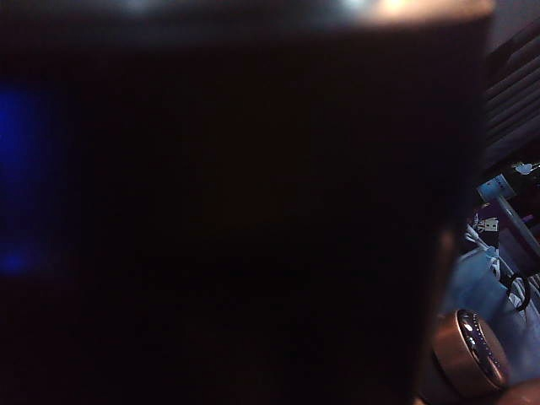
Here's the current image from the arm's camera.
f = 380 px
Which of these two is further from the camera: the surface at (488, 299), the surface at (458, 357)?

surface at (488, 299)

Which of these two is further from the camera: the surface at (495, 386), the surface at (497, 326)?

surface at (497, 326)

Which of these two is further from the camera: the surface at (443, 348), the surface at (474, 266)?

surface at (474, 266)

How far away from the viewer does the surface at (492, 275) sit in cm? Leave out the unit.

37.3

